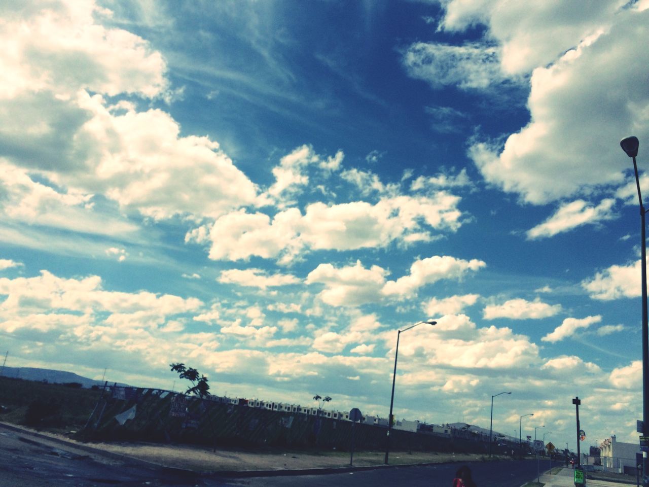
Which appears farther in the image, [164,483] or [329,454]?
[329,454]

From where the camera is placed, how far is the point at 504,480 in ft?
103

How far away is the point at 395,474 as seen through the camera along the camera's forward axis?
25344 mm

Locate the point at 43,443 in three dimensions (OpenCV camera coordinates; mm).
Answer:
(-10919, 7748, 18172)

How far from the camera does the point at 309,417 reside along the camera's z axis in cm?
3647

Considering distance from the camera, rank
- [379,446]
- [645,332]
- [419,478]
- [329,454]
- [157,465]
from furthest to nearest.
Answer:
1. [379,446]
2. [329,454]
3. [419,478]
4. [157,465]
5. [645,332]

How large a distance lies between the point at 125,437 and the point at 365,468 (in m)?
12.8

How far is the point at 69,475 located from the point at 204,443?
14.2m

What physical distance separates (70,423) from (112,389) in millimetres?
4148

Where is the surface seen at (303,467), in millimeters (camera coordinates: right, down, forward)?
(-952, 10383, 21703)

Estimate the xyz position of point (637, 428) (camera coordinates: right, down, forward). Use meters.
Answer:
(8.44, 5.00, 12.62)

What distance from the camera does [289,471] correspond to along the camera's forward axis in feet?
63.8

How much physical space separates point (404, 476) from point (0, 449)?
18.5 metres

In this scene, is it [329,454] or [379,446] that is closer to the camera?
[329,454]

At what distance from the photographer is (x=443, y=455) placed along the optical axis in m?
56.7

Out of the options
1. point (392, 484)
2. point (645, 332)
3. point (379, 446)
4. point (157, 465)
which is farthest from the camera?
point (379, 446)

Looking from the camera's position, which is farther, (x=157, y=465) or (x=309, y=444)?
(x=309, y=444)

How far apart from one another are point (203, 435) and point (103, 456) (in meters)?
9.06

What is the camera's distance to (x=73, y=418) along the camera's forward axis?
2525 cm

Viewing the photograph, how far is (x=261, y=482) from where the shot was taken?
53.0ft

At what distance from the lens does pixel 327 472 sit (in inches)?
867

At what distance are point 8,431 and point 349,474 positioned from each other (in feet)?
50.2

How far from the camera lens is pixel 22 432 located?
792 inches
